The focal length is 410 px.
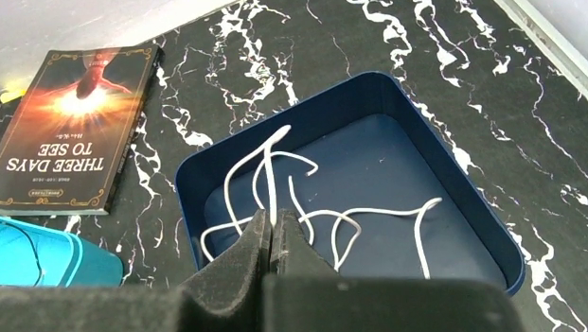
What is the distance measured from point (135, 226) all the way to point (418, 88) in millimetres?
281

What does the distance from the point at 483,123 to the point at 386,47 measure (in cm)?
12.2

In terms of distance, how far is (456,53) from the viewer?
37.5 centimetres

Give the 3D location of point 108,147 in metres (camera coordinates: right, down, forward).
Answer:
(-0.186, -0.019, 0.411)

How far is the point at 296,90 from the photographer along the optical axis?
15.74 inches

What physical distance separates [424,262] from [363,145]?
0.360ft

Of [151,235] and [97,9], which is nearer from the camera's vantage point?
[151,235]

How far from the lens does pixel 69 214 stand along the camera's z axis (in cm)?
38.9

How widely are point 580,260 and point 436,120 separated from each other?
0.146 metres

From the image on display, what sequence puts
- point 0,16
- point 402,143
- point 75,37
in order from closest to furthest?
point 402,143 → point 0,16 → point 75,37

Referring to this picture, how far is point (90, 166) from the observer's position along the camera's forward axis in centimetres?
40.3

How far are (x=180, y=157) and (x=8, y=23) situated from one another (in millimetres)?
272

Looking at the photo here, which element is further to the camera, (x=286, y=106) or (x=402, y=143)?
(x=286, y=106)

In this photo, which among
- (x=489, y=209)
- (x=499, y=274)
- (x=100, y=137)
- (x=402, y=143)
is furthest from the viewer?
(x=100, y=137)

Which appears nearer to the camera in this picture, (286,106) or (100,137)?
(286,106)

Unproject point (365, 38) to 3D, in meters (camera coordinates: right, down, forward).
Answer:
(0.072, -0.128, 0.411)

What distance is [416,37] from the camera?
396 mm

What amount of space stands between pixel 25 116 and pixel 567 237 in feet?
1.716

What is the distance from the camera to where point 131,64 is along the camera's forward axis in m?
0.467

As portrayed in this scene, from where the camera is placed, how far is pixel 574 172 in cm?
29.6

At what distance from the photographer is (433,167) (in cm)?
31.5

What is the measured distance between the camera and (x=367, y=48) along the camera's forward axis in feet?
1.325

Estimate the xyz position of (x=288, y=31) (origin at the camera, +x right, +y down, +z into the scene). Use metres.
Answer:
(-0.006, -0.145, 0.444)
